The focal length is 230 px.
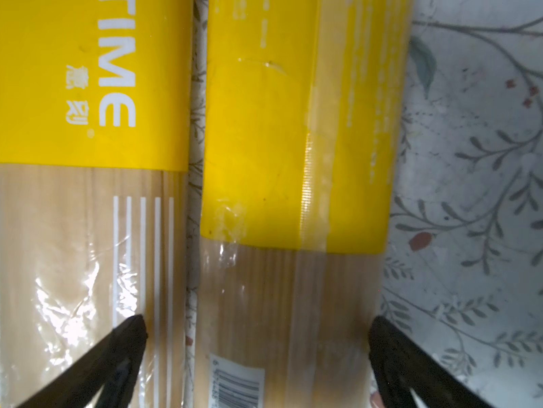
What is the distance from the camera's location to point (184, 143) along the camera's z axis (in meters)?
0.10

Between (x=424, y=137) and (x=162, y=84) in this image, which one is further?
(x=424, y=137)

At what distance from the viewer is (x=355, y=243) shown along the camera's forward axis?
9.1 cm

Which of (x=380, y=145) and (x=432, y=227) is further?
(x=432, y=227)

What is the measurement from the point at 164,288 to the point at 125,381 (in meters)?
0.03

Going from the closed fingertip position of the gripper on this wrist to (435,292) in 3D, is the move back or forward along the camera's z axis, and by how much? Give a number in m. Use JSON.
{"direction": "forward", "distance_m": 0.021}

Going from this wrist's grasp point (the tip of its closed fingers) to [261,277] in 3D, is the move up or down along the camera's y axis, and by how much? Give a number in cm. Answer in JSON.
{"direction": "up", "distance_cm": 2.2}

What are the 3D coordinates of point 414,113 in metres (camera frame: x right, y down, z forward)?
(0.066, -0.039, 0.109)

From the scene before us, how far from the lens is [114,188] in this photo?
9.0 centimetres

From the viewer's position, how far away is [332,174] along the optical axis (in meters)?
0.09

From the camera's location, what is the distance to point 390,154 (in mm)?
92

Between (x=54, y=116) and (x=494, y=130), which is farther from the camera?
(x=494, y=130)

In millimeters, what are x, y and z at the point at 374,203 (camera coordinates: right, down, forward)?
(40, 0, 91)

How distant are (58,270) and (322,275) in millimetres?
110

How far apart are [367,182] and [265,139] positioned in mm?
42

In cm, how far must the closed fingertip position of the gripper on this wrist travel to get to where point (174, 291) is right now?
3.9

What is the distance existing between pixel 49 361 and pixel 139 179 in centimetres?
8.3

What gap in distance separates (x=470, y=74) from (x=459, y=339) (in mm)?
116

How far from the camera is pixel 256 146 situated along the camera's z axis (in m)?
0.09

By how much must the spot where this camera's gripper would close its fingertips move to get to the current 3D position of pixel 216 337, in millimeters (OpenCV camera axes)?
(-16, 4, 1)

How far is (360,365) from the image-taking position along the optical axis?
0.325 ft

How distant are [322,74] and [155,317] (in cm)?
11.4

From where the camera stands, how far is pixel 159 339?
98 millimetres

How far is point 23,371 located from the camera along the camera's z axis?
9.3 centimetres

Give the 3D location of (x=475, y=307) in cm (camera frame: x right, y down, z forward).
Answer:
(9.7, 4.6, 11.6)
